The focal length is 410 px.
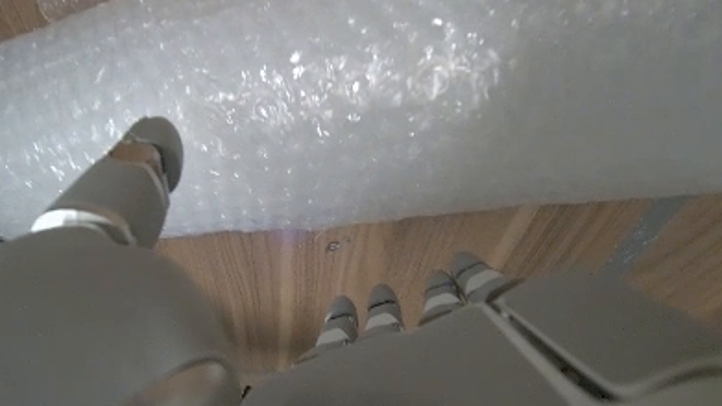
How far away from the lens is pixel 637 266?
0.330 metres

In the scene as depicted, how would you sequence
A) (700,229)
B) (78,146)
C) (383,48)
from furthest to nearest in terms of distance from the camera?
(700,229) → (78,146) → (383,48)

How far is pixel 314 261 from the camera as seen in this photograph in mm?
370

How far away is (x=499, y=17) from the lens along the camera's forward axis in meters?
0.130

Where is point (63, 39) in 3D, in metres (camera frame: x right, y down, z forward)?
(-0.140, -0.071, 0.183)

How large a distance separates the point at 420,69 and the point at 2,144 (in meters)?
0.202

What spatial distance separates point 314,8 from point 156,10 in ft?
0.241

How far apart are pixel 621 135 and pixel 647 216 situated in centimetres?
20.1

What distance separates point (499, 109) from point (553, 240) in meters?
0.216

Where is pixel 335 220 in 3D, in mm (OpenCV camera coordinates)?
(-13, 8, 183)

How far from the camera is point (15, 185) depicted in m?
0.193

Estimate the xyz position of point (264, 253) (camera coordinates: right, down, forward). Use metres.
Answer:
(-0.091, 0.044, 0.372)

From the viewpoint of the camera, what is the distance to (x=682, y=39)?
123 mm

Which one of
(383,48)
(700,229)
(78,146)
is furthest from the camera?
(700,229)

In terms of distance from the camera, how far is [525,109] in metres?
0.137

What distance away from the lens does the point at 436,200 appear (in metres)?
0.166

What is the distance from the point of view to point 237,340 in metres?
0.477

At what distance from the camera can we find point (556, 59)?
12.9 cm

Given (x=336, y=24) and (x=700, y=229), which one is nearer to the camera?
(x=336, y=24)

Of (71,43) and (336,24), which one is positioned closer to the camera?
(336,24)

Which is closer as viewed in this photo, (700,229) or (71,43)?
(71,43)

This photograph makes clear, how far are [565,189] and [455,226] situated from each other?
0.564 ft

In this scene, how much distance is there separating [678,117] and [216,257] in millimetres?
348
